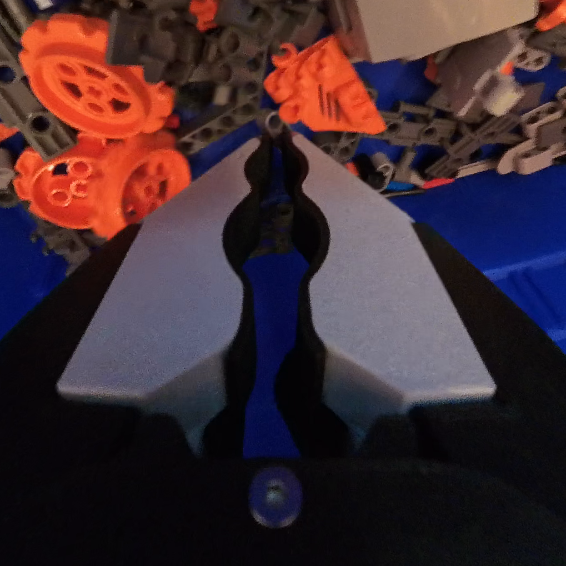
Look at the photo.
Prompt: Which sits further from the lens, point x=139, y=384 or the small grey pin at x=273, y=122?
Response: the small grey pin at x=273, y=122

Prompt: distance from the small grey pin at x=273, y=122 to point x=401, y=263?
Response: 0.083 m

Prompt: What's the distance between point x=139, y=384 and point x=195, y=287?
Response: 0.020 m

